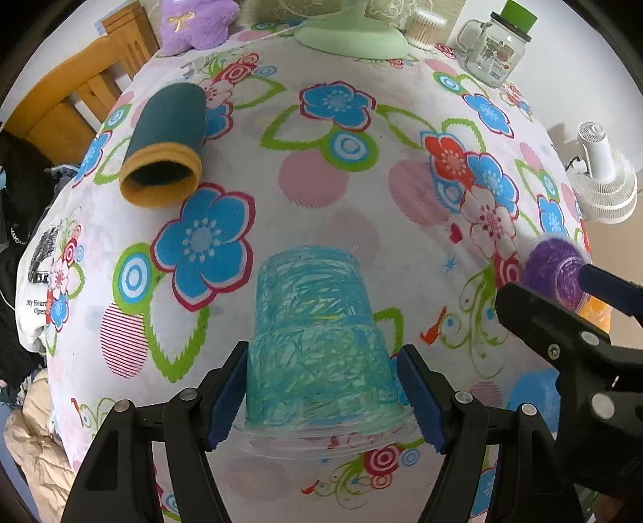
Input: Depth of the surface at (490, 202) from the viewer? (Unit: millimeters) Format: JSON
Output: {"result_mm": 189}
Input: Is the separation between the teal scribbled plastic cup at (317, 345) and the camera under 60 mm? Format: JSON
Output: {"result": false}
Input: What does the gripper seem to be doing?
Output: It seems to be reaching to grasp an upside-down plastic cup on the table.
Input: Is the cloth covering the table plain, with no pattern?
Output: No, it's printed with colourful flowers, leaves and circles.
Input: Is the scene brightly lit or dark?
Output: Brightly lit
